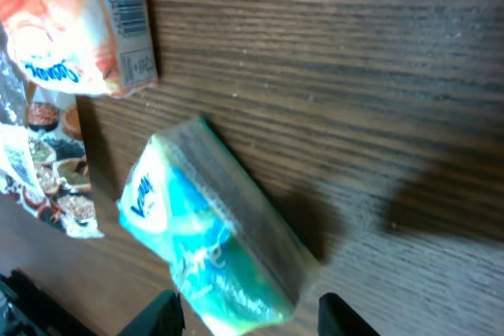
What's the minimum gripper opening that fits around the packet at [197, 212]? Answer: 4.4 centimeters
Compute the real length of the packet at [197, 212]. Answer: 7.1 centimeters
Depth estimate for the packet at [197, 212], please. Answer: 10.7 centimeters
